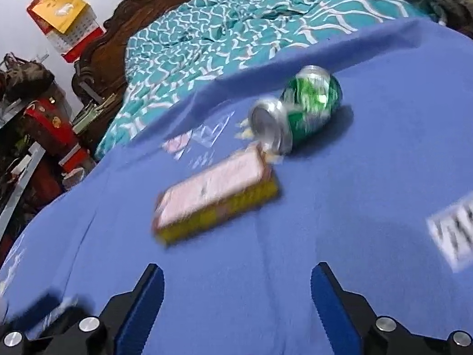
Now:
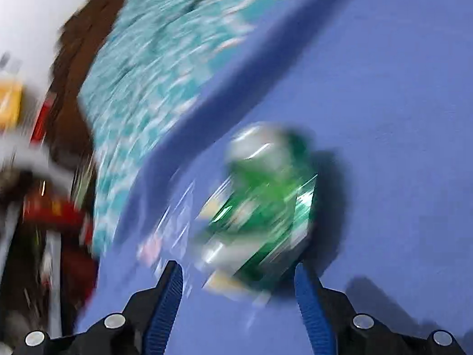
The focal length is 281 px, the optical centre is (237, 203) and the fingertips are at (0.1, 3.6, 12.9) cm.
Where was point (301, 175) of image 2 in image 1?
[331, 93]
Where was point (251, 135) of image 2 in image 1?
[308, 71]
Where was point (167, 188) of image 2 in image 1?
[209, 111]
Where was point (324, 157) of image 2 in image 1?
[340, 107]
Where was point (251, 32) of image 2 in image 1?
[316, 43]
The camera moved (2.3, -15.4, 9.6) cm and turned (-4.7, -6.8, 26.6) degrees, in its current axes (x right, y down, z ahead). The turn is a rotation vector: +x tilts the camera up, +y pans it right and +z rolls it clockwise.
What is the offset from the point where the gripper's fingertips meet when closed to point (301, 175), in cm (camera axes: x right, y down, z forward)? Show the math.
Same point in image 1: (331, 93)
Lens distortion: too large to triangulate
Depth ≈ 14.3 cm
Right of the camera = (x − centre x) × depth ÷ focal length = (301 − 237) × 14.3 ÷ 281 = 3.3 cm
Down from the camera = (y − centre y) × depth ÷ focal length = (175 − 203) × 14.3 ÷ 281 = -1.4 cm
Offset = (right, down, depth) − fingertips = (3.3, -1.4, 14.3) − (0.1, 3.6, 12.9) = (3.2, -5.0, 1.4) cm
Between the fingers? no
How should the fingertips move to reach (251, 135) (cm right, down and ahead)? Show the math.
Same point in image 1: (308, 71)
Lens distortion: too large to triangulate
Depth ≈ 16.2 cm
Right of the camera = (x − centre x) × depth ÷ focal length = (251 − 237) × 16.2 ÷ 281 = 0.8 cm
Down from the camera = (y − centre y) × depth ÷ focal length = (135 − 203) × 16.2 ÷ 281 = -3.9 cm
Offset = (right, down, depth) − fingertips = (0.8, -3.9, 16.2) − (0.1, 3.6, 12.9) = (0.7, -7.5, 3.3) cm
Between the fingers? no
